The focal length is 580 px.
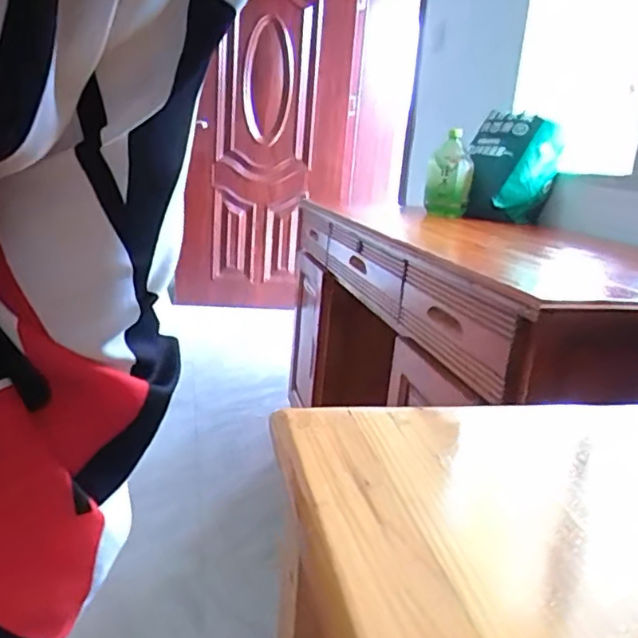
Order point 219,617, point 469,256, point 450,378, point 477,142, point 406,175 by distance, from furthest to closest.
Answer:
point 406,175 > point 477,142 > point 469,256 > point 219,617 > point 450,378

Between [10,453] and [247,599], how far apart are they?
3.339 feet

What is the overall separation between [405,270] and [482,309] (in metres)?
0.230

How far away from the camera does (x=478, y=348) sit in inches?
25.87

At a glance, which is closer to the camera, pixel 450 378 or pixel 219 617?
pixel 450 378

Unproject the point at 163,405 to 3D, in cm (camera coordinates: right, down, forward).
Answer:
(-7.3, 4.1, 27.3)

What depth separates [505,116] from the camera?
1.381 m

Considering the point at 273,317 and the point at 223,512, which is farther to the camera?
the point at 273,317

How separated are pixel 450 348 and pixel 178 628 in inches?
30.19

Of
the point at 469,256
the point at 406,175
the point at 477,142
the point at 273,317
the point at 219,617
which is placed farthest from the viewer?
the point at 406,175

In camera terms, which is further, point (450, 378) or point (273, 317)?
point (273, 317)

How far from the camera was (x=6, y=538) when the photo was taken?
231 mm

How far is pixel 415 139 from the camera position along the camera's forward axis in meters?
1.997

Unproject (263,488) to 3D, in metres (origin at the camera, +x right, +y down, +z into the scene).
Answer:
(-0.137, 0.417, 1.428)

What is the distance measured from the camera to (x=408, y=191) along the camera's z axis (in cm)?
215.0

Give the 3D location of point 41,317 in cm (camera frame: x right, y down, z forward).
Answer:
(-11.0, -0.1, 22.9)

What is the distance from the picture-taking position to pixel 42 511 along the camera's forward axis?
0.235m

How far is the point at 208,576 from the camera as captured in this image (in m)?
1.182

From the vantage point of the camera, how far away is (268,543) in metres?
1.244

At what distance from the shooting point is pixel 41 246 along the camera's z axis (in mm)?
220

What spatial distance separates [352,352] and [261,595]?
54.5 cm

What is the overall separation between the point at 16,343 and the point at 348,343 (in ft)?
3.767
